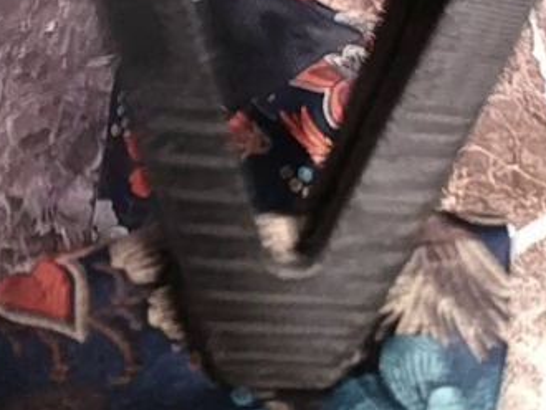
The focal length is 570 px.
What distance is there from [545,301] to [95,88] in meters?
0.139

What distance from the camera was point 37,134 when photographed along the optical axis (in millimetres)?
157

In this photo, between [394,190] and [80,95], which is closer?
[394,190]

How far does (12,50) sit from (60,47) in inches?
0.76

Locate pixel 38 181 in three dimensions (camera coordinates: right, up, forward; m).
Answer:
(-0.065, 0.006, 0.148)

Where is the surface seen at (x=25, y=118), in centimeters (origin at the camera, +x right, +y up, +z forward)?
(-7.5, 2.6, 16.0)

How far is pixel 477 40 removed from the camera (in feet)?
0.178

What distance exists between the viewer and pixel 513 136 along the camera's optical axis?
147 mm

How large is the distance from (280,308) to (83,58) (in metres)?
0.141

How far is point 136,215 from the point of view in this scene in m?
0.140

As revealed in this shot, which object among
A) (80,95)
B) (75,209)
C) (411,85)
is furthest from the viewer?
(80,95)

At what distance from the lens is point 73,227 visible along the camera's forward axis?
139mm

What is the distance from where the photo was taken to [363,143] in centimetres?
6.1

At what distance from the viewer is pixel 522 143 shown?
5.74 inches

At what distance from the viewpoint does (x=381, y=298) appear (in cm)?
6.2

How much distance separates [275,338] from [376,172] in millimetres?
21

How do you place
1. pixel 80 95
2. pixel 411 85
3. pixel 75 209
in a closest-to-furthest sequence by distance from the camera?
pixel 411 85
pixel 75 209
pixel 80 95

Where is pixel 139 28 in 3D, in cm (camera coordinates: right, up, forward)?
(-1.3, 1.6, 5.1)

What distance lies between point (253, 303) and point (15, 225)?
104 millimetres

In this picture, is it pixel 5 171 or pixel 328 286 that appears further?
pixel 5 171

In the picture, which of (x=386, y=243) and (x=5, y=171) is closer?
(x=386, y=243)

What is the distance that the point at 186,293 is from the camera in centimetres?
6.0
